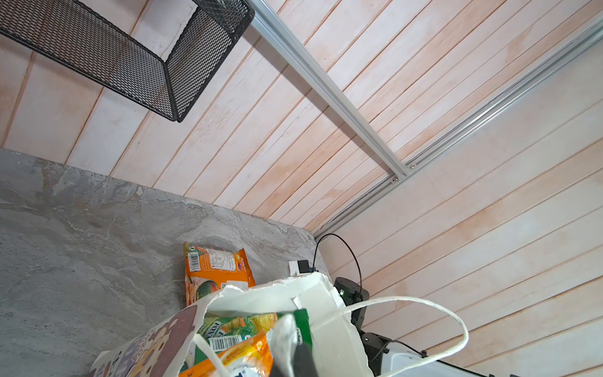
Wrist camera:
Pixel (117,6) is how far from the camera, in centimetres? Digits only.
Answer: 31.8
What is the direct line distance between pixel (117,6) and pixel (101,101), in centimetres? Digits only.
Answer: 12.7
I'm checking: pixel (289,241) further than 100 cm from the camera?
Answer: nope
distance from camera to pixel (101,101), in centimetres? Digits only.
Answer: 38.3
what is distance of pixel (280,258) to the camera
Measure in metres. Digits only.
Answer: 0.720
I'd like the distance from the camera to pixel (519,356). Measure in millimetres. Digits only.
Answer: 636
